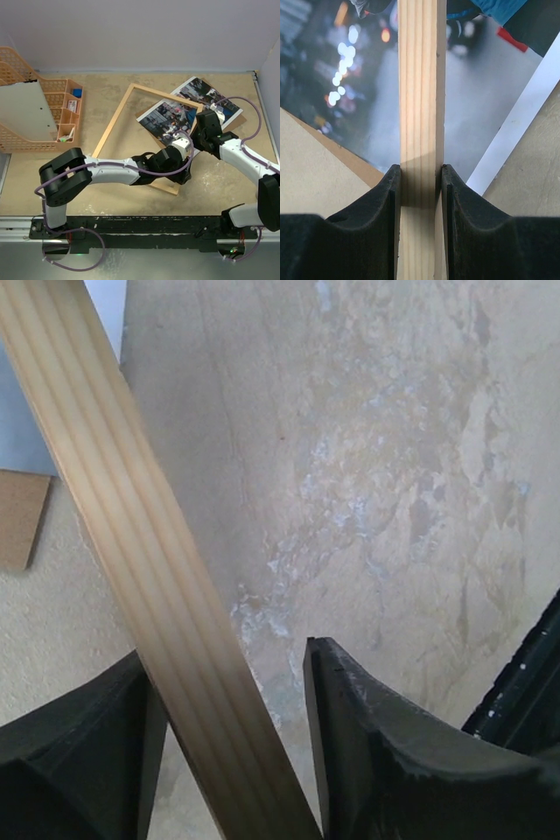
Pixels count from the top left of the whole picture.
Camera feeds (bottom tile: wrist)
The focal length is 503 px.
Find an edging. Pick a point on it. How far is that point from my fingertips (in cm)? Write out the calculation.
Where the fingertips would meet: pixel (240, 650), depth ~ 14.8 cm
Edging: pixel (137, 537), depth ~ 10.3 cm
Ahead = object depth - fingertip depth = 10.3 - 14.8 = -4.5 cm
Right of the fingertips ~ -1.9 cm
Down from the fingertips ~ -3.1 cm
Straight-line distance = sqrt(ahead**2 + right**2 + down**2) = sqrt((-4.5)**2 + (-1.9)**2 + (-3.1)**2) = 5.8 cm
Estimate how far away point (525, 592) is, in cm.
27.6
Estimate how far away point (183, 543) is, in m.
0.105
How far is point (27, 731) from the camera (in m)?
0.078
